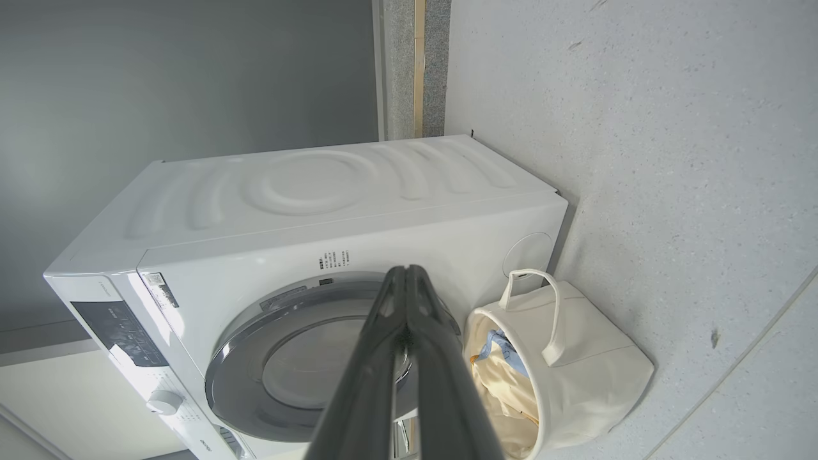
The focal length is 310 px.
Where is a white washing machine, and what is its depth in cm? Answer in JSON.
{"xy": [217, 278], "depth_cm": 46.1}
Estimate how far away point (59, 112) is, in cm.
87.8
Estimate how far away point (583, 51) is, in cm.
50.9
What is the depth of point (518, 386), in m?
0.477
